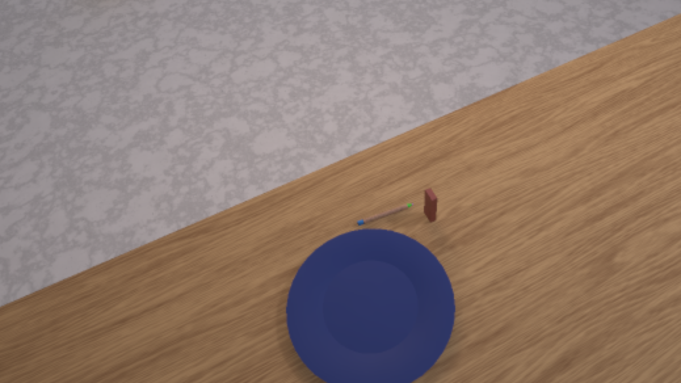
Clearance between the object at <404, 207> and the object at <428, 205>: 2.2 centimetres
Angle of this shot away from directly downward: 37°
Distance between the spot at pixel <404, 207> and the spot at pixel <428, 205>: 5.2 centimetres
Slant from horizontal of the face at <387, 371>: 9°
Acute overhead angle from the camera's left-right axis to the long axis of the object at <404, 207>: 18°
